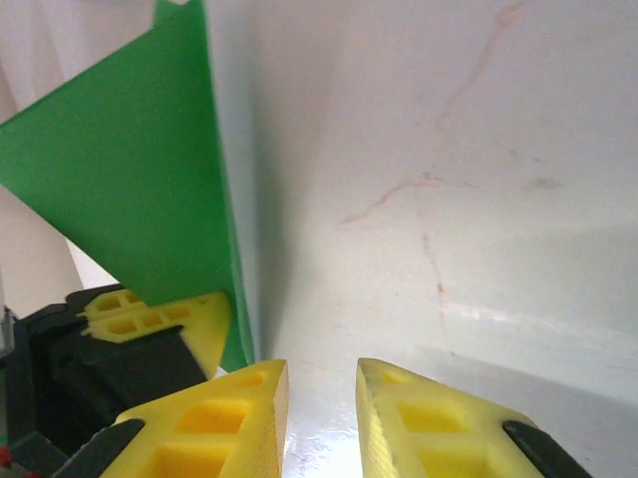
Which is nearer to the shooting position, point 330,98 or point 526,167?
point 526,167

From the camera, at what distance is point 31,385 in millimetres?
136

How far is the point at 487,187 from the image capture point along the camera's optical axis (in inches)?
4.09

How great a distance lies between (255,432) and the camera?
0.06m

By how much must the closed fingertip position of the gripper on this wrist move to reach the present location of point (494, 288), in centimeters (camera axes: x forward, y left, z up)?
(1.7, -4.9, 2.0)

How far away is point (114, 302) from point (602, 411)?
18.9cm

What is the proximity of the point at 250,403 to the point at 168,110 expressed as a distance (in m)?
0.11

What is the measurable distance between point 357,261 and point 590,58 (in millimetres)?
93

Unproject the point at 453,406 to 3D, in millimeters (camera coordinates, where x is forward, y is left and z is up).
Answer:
(70, -24, -30)

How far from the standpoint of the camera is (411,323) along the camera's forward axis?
139 millimetres

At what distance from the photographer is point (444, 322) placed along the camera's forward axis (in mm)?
128

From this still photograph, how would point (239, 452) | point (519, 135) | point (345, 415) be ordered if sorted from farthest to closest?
point (345, 415), point (519, 135), point (239, 452)

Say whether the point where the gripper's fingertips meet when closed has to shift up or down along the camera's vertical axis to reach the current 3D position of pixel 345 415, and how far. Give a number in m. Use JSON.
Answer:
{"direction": "down", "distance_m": 0.051}

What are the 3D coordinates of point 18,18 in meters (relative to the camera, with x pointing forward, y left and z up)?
(0.415, 0.319, 0.236)

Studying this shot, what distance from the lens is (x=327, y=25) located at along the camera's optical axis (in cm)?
12.6

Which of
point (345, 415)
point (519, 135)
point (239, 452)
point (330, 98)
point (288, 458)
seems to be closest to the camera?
point (239, 452)

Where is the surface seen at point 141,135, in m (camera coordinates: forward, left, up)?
(0.142, 0.064, 0.038)

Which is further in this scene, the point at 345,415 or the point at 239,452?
the point at 345,415

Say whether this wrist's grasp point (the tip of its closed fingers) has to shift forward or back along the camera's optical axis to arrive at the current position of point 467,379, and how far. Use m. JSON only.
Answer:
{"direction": "forward", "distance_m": 0.034}

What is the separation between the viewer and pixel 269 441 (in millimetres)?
68

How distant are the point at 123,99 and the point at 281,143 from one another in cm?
5.9

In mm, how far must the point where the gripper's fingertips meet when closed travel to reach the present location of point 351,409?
101

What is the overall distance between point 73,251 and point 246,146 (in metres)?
0.57

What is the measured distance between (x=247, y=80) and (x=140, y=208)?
0.227 feet

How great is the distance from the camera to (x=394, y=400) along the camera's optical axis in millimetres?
71

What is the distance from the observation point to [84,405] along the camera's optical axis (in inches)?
5.93

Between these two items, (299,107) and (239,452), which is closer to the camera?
(239,452)
